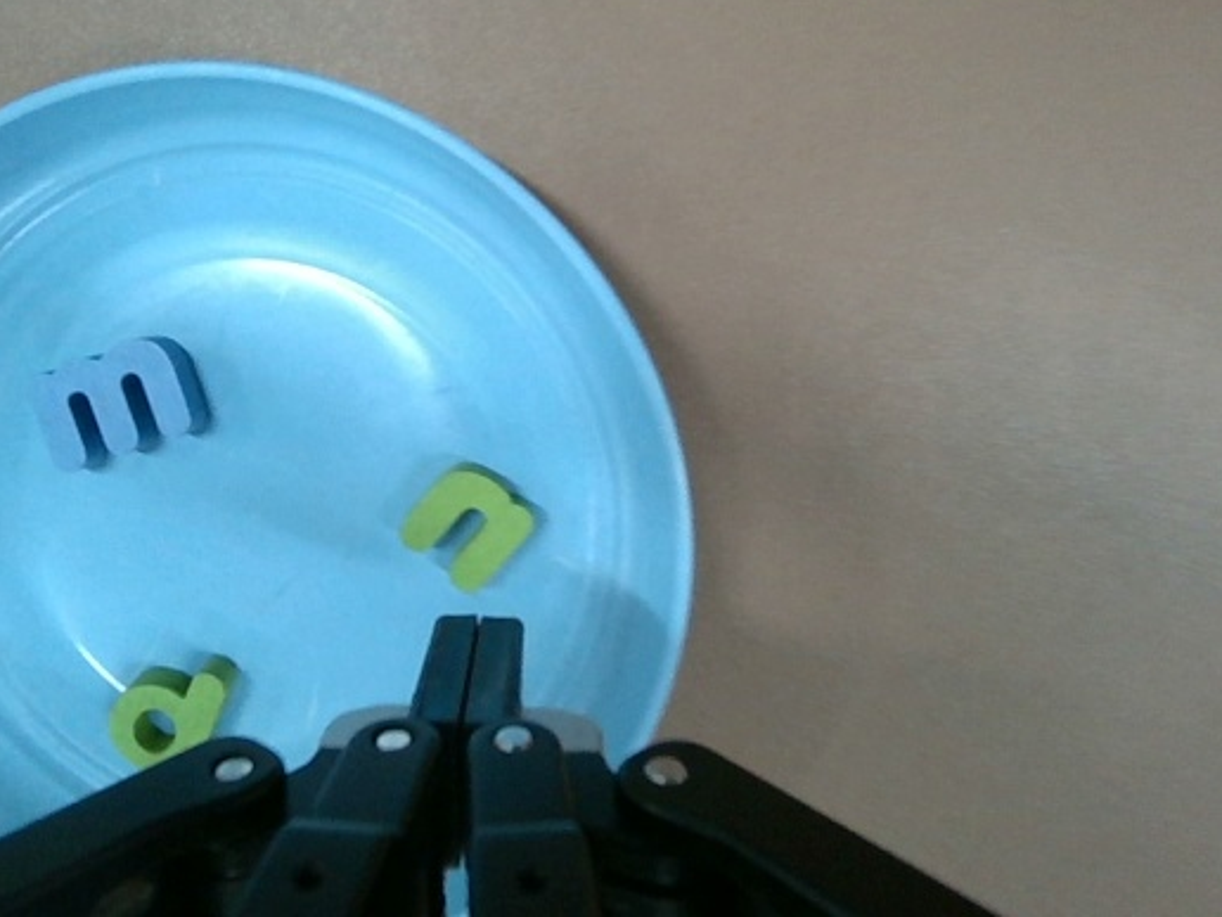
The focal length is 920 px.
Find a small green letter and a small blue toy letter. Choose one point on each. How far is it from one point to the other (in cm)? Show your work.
Small green letter: at (171, 709), depth ≈ 21.2 cm
Small blue toy letter: at (129, 396), depth ≈ 20.3 cm
Gap across the image ≈ 7.3 cm
Depth gap = 21.2 - 20.3 = 0.9 cm
Straight-line distance = √(gap across the image² + depth gap²) = √(7.3² + 0.9²) = 7.4 cm
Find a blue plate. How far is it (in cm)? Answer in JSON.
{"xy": [391, 323], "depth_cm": 20.2}
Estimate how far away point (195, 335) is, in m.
0.205
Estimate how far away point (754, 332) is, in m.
0.201
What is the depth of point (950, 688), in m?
0.210
